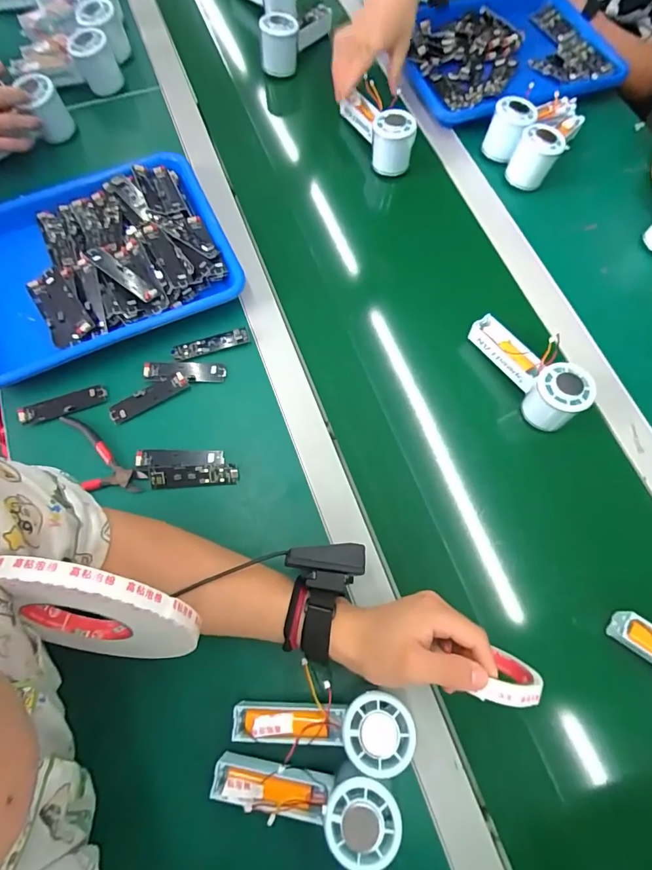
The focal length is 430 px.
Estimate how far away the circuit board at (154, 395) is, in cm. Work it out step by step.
Edges: (110, 418), (185, 377)
Real size ~ 9.8 cm
Size in the image = sqrt((185 - 110)**2 + (418 - 377)**2) = 85 px
Depth = focal length * real size / size in the image = 430 * 9.8 / 85 = 49.6 cm
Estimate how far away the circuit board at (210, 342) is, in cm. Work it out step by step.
Edges: (172, 356), (248, 334)
Real size ~ 9.6 cm
Size in the image = sqrt((248 - 172)**2 + (356 - 334)**2) = 79 px
Depth = focal length * real size / size in the image = 430 * 9.6 / 79 = 52.3 cm
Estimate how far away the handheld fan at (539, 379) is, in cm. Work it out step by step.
Edges: (486, 313), (564, 425)
Real size ~ 15.5 cm
Size in the image = sqrt((564 - 486)**2 + (425 - 313)**2) = 136 px
Depth = focal length * real size / size in the image = 430 * 15.5 / 136 = 49.0 cm
